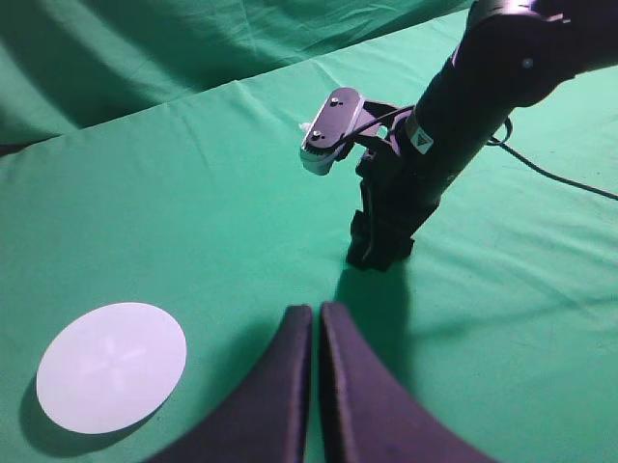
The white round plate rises sixteen millimetres from the table.
